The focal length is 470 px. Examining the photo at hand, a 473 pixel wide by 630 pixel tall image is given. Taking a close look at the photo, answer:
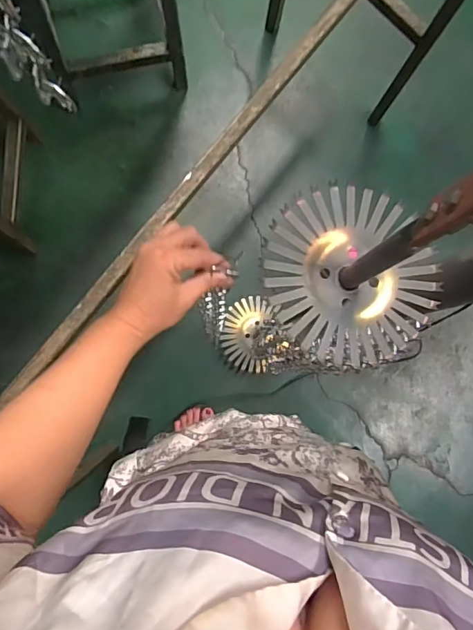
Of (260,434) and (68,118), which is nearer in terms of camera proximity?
(260,434)

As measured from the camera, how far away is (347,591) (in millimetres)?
212

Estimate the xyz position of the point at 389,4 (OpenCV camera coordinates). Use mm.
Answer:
(331, -652, 1074)

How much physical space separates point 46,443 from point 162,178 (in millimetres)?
1096

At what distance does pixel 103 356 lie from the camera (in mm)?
430

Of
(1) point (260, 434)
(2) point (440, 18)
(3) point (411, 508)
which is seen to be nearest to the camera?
(1) point (260, 434)

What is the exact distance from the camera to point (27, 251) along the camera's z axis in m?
1.30

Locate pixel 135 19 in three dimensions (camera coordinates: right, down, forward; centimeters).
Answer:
(-25.7, -76.1, 138.5)

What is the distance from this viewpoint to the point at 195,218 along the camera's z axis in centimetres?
131.5

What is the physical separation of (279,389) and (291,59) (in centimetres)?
76.8

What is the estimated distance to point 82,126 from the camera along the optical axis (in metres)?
1.34

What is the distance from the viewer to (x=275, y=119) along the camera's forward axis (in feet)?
4.62

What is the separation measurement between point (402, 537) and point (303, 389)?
1100mm

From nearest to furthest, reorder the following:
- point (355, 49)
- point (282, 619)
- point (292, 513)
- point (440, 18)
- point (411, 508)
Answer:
point (282, 619)
point (292, 513)
point (440, 18)
point (411, 508)
point (355, 49)

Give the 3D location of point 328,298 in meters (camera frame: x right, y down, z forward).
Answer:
(0.107, -0.017, 0.547)

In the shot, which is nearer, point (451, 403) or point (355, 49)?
point (451, 403)

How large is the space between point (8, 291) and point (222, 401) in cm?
61.8

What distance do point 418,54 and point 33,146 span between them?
92.3 cm

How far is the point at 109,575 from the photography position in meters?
0.20

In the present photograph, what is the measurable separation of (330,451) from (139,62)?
1.17 meters

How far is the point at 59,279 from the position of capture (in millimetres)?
1342

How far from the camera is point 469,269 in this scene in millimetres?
809

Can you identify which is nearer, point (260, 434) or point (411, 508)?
point (260, 434)
